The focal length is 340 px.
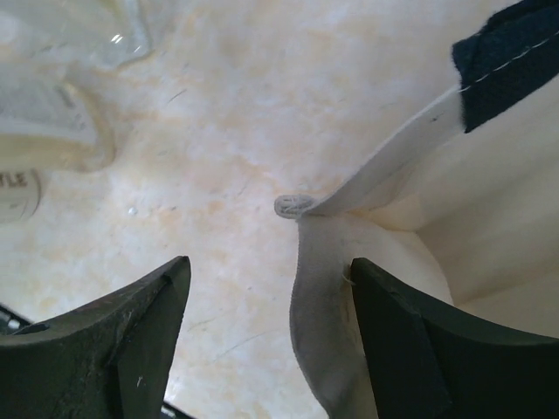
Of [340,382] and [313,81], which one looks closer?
[340,382]

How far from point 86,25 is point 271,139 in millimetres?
208

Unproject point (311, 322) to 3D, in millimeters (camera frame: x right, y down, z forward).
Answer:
(12, 42, 130)

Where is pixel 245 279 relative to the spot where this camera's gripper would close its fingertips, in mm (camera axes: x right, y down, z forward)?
(-28, 44, 179)

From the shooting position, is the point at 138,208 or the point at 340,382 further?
the point at 138,208

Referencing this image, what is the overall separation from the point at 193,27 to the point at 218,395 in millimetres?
357

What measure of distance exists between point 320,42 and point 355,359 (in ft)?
0.857

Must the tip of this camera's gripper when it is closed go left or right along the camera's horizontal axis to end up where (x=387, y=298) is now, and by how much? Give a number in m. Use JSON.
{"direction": "right", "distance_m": 0.036}

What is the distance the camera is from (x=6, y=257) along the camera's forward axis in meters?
0.359

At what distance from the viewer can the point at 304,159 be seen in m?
0.309

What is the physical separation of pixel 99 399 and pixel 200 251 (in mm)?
263

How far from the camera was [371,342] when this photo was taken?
0.384 feet

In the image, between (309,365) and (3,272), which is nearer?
(309,365)

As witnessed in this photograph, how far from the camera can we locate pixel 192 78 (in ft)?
1.028

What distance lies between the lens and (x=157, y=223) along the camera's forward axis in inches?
13.12

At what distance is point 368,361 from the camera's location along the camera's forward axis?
12.1cm

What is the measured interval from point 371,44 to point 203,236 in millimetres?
229

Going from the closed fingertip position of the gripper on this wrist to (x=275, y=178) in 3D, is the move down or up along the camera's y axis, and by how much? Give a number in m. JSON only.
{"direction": "up", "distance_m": 0.051}

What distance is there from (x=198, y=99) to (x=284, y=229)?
144mm

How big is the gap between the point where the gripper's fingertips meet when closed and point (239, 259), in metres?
0.182

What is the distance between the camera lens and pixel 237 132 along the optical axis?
1.029 ft

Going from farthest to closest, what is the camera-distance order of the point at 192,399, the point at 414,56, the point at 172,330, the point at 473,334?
the point at 192,399, the point at 414,56, the point at 172,330, the point at 473,334

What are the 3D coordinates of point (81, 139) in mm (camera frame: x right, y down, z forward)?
(-163, -61, 280)

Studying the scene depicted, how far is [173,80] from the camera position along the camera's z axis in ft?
1.036

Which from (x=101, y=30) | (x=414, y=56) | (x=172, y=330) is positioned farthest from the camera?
(x=101, y=30)

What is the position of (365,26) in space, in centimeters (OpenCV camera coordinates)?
(7.4, -15.9, 29.0)

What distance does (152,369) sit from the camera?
0.102m
